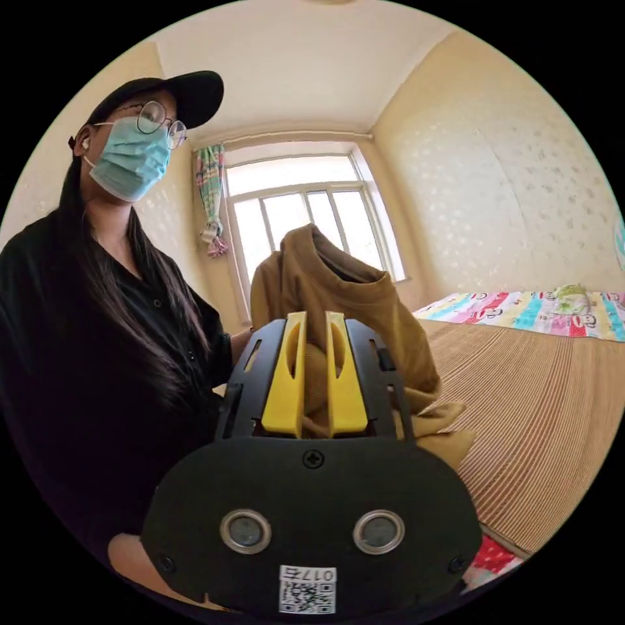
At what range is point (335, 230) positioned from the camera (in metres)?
2.335

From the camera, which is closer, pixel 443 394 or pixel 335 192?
pixel 443 394

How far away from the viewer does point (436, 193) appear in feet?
4.704

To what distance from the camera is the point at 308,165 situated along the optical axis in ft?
7.316

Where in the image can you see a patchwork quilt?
[521,312]

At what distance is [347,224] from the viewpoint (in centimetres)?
235.6

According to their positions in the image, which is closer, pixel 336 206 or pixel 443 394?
pixel 443 394

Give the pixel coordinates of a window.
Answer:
(293, 208)

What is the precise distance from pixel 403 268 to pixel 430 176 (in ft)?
3.824

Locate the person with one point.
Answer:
(97, 312)

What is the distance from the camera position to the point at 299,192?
2217mm

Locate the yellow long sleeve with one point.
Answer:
[338,293]

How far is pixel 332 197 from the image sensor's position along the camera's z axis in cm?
229.2

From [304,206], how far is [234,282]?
141.2 cm

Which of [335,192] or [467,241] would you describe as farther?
[335,192]

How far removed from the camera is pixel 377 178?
2.001 metres

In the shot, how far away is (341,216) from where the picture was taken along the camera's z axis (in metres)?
2.340

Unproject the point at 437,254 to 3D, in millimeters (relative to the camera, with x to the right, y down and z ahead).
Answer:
(1400, -712, 1731)

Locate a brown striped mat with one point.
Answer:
(553, 397)

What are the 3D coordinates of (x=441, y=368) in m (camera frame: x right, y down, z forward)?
(0.543, 0.219, 0.652)

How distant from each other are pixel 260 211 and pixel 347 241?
1.262 metres

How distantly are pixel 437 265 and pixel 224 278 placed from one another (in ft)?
8.370
